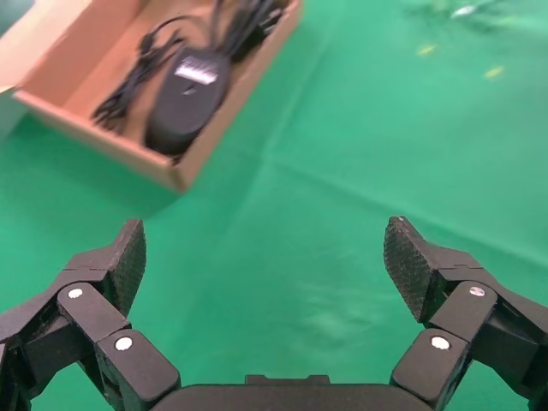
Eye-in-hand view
Input: The box at pixel (103, 140) nearer to the lens than pixel (282, 39)?
Output: yes
Input: What's the depth of pixel (368, 160) in this frame? Tell me briefly.
Output: 34.8 cm or so.
Input: Which has the larger depth value, pixel (288, 20) or pixel (169, 112)? Tell me briefly.
Output: Pixel (288, 20) is the farther one.
Input: Distance from camera to pixel (199, 276): does it exceed 20 cm?
Output: yes
Input: What distance separates pixel (131, 147) from the camera? Tell me briefly.
Output: Approximately 30.3 cm.
